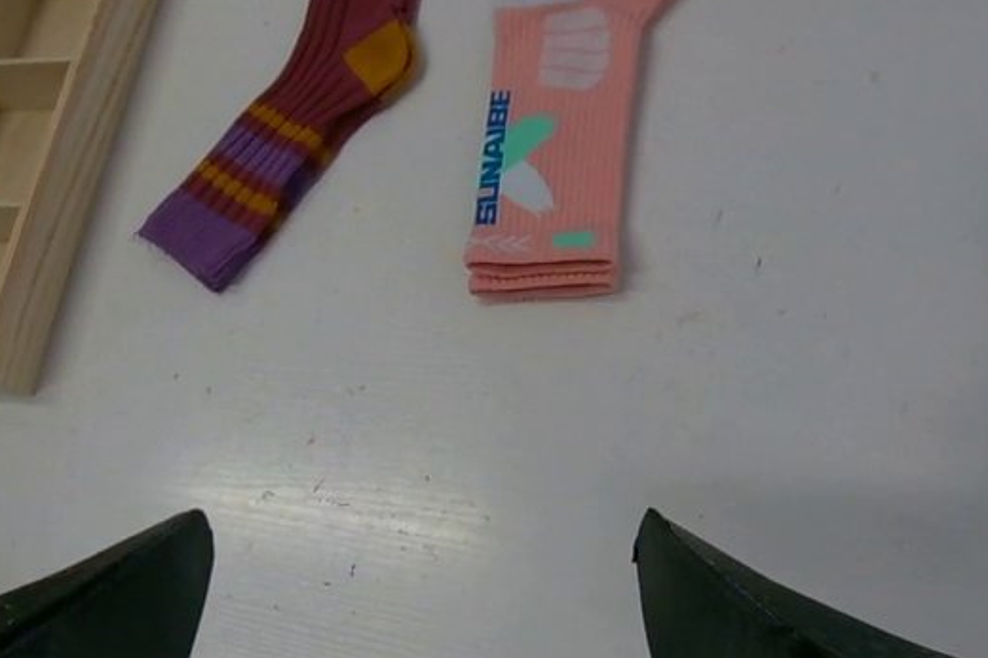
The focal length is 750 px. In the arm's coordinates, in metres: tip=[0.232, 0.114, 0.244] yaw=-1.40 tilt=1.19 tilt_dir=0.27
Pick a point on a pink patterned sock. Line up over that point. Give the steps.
Pink patterned sock: pixel (555, 149)
Where the gripper would land: (559, 618)
Gap right in the picture ≈ 0.012 m
Gap up in the picture ≈ 0.261 m
Picture right, in the arm's axes = (cos(yaw), sin(yaw)) = (cos(-1.40), sin(-1.40)) = (0.170, -0.985)
Picture up, in the arm's axes = (-sin(yaw), cos(yaw)) = (0.985, 0.170)
Move = gap right × picture right + gap up × picture up = 0.012 × (0.170, -0.985) + 0.261 × (0.985, 0.170) = (0.259, 0.033) m
New position = tip + move = (0.232, 0.114) + (0.259, 0.033) = (0.491, 0.147) m
Distance to move = √(0.259² + 0.033²) = 0.261 m
Lined up before the move (within 0.02 m)? 0.261 ≥ 0.02, so no
